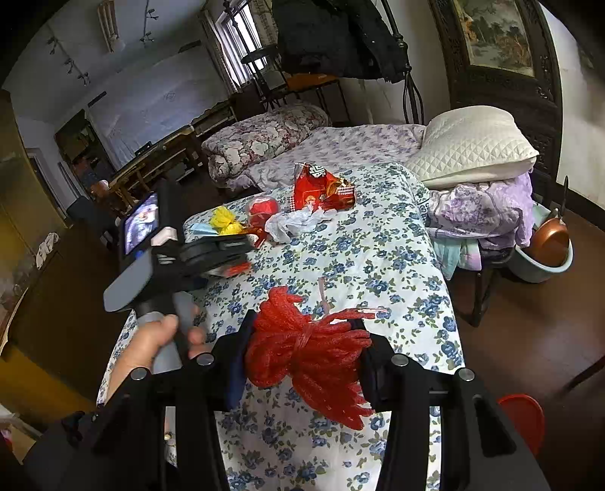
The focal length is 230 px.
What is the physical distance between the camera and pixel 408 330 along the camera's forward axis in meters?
0.182

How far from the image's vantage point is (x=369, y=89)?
1.186 m

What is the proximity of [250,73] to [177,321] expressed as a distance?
3.334m

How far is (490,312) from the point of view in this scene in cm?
57.5

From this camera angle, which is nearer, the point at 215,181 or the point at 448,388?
the point at 448,388

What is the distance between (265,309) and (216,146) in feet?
4.516

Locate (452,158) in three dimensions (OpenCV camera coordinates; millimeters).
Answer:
(335, -224, 411)

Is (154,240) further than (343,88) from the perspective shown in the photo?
No

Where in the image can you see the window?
(235, 42)

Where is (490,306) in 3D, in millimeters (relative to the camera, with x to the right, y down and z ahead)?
(631, 166, 588)

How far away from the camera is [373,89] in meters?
1.178

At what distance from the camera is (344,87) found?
4.627 ft

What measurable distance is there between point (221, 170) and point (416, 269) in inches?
49.55

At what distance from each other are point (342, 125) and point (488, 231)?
5.486 ft

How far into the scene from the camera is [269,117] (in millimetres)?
1349

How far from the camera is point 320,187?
348 mm

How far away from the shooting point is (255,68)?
61.62 inches

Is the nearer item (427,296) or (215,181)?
(427,296)
